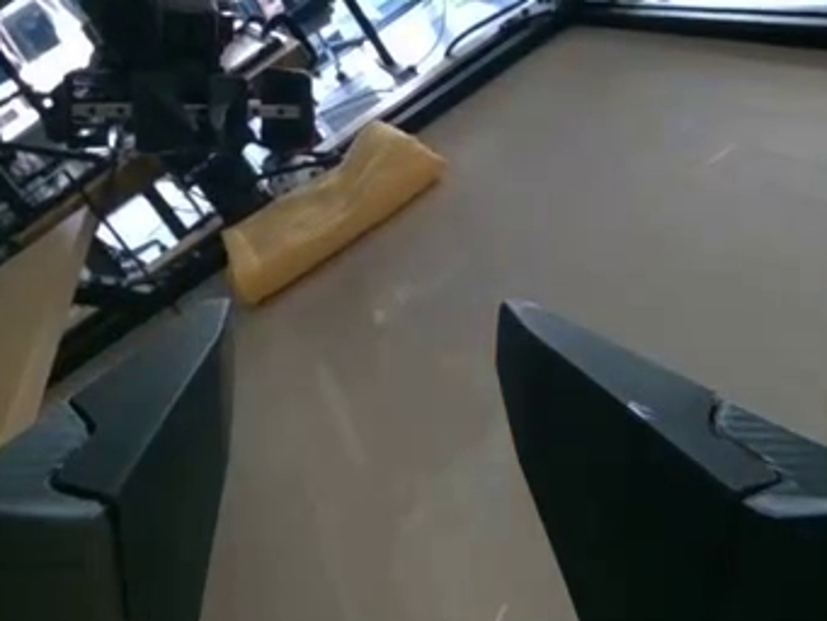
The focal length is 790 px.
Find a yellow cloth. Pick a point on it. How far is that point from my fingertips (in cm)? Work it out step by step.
Where the fingertips would meet: at (385, 337), depth ≈ 10.9 cm
Yellow cloth: at (297, 234), depth ≈ 66.1 cm
Forward = object depth - fingertip depth = 66.1 - 10.9 = 55.2 cm
Right of the fingertips ≈ -2.1 cm
Down from the fingertips ≈ 0.7 cm
Straight-line distance = √(forward² + right² + down²) = √(55.2² + (-2.1)² + 0.7²) = 55.2 cm
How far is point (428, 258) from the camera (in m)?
0.53
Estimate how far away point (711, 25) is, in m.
0.56
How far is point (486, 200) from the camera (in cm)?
55.8
